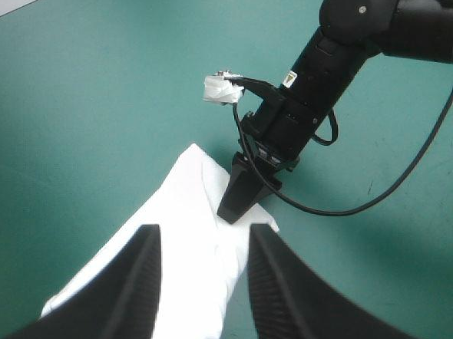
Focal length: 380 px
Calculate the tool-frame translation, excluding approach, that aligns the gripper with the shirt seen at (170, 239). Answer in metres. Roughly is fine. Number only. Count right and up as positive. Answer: [-0.04, -0.18]
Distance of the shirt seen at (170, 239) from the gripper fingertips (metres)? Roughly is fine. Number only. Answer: 0.33
